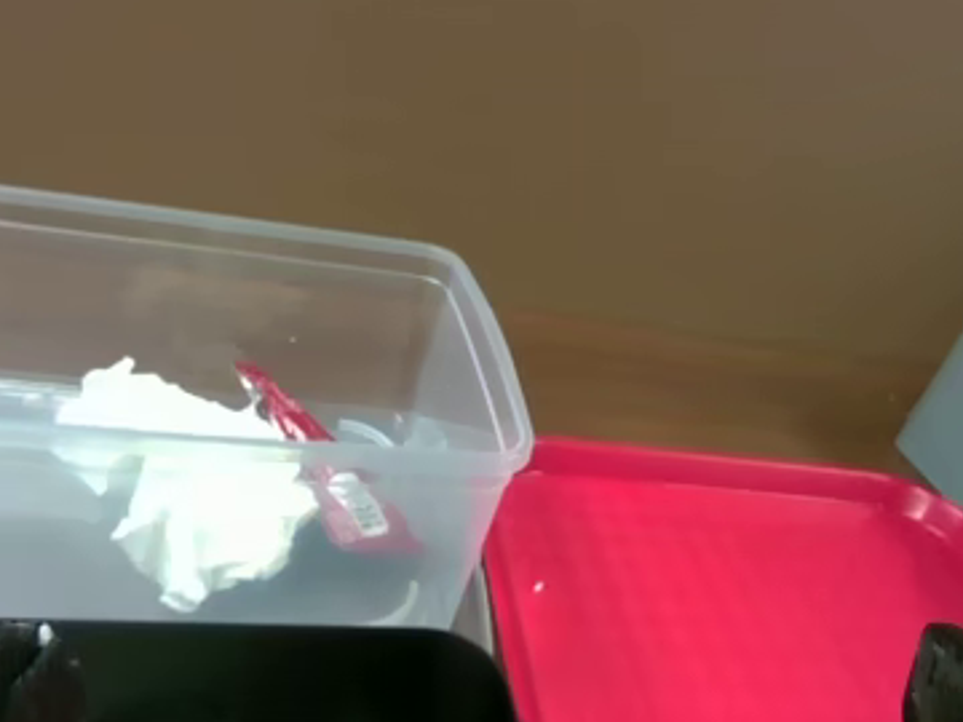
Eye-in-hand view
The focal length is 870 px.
How much approach distance remains between the fingertips and the red-and-white wrapper near (365, 522), in millimetres?
=> Close to 169 millimetres.
Measured only along the gripper's pointing direction, how far away from the fingertips is the white tissue near (220, 506), in millimetres?
=> Estimated 158 millimetres.
You're trying to reach the red-and-white wrapper near (365, 522). Move left or right?
=> Pretty sure it's left.
What side-to-side motion aligns the claw with the white tissue near (220, 506), in millimetres?
=> My estimate is 87 millimetres to the left.
